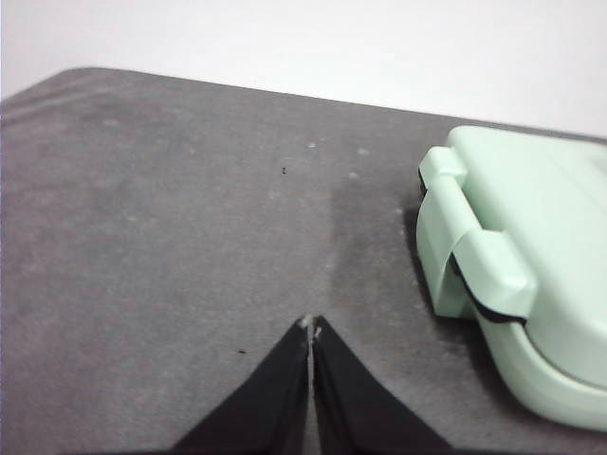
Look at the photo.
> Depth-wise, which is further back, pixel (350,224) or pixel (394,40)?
pixel (394,40)
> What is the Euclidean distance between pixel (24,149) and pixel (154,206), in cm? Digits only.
16.8
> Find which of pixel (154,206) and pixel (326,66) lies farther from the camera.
pixel (326,66)
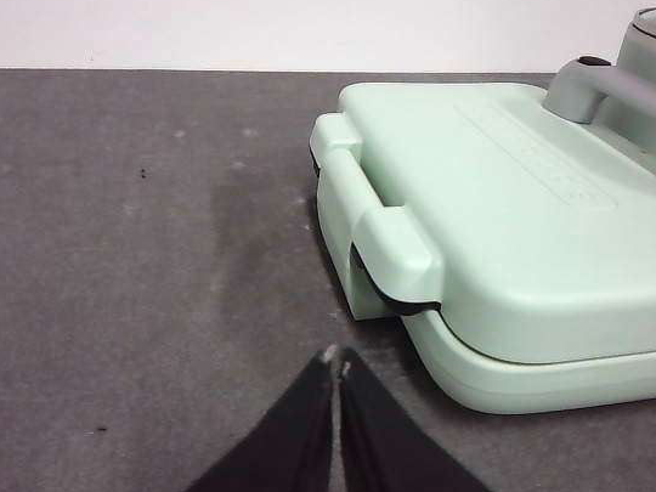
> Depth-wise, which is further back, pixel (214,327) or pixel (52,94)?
pixel (52,94)
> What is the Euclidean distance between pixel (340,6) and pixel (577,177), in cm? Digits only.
48.8
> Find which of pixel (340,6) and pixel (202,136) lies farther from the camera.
pixel (340,6)
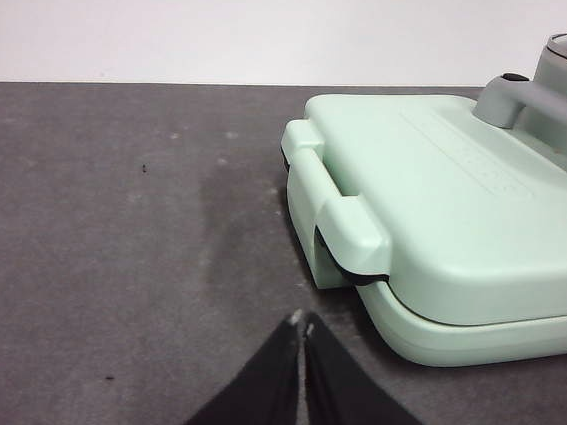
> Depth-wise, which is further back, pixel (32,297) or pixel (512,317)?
pixel (32,297)
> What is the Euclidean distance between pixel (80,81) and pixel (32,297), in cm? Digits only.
45.7
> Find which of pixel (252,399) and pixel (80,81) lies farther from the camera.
pixel (80,81)
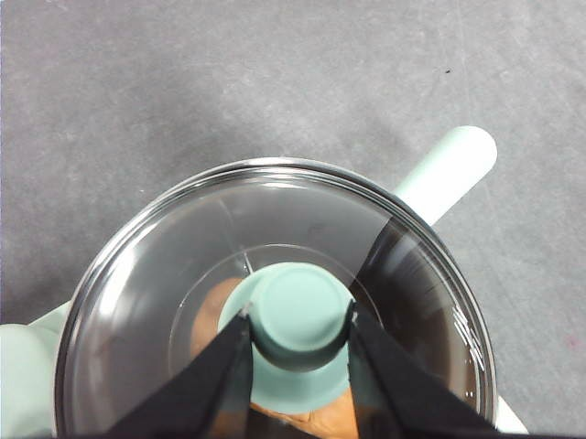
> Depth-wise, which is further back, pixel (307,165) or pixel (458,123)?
pixel (458,123)
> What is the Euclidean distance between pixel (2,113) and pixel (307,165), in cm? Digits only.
30.4
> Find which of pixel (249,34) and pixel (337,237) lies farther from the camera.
pixel (249,34)
